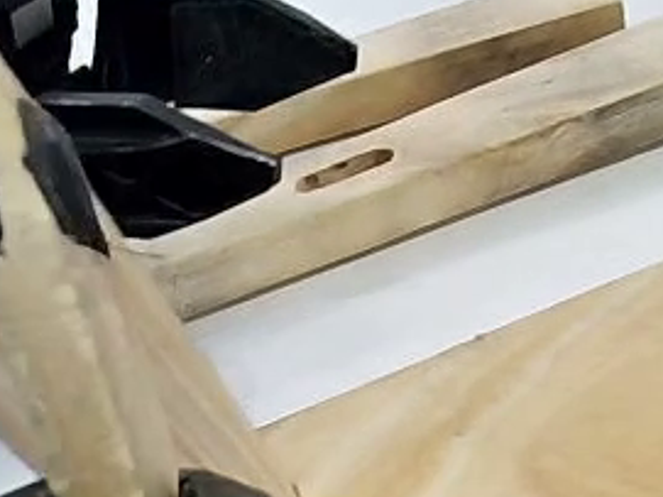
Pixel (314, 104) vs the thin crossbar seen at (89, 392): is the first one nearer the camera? no
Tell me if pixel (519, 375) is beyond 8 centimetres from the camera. yes
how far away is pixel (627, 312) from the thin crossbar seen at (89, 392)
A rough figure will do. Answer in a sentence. distance from the thin crossbar seen at (89, 392) to pixel (627, 312) is roughly 13 centimetres
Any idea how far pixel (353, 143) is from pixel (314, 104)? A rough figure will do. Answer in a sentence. The vector from pixel (353, 143) to pixel (314, 104) has a length of 2 centimetres.
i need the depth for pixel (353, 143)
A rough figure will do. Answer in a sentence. Pixel (353, 143) is at a depth of 24 centimetres.
